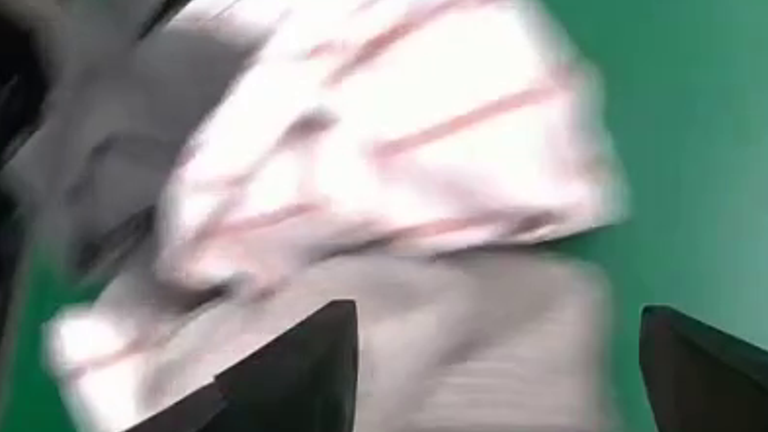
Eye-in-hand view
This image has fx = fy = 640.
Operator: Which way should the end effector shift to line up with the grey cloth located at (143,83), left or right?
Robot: Left.
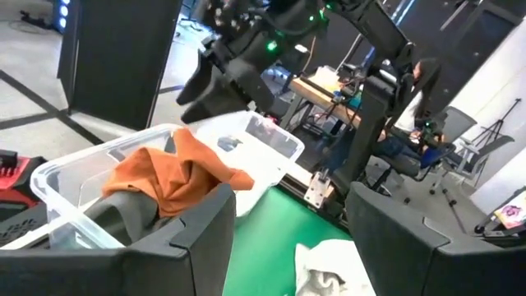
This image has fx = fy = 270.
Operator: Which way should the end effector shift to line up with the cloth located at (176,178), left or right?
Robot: Left.
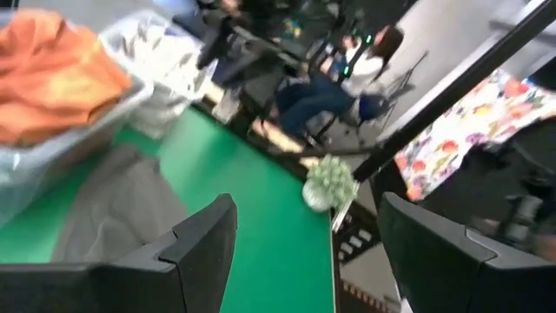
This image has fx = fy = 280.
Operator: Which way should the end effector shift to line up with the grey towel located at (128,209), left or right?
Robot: Left.
